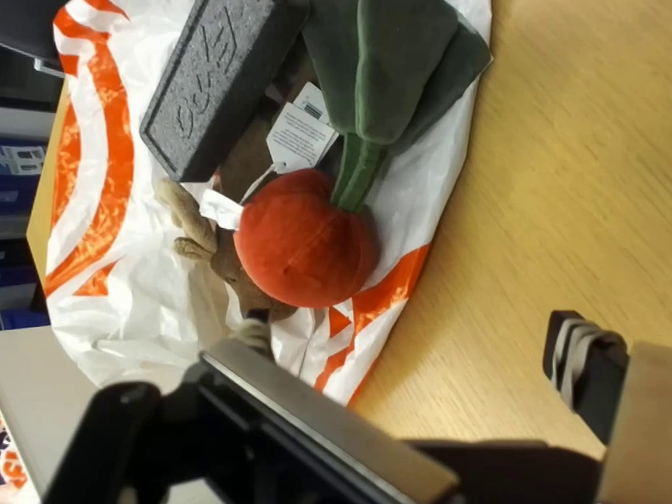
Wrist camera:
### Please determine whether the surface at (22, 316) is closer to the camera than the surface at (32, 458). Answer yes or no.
no

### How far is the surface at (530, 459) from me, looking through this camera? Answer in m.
0.091

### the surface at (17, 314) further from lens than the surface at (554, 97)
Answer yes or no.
yes

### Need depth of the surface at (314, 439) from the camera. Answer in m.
0.084

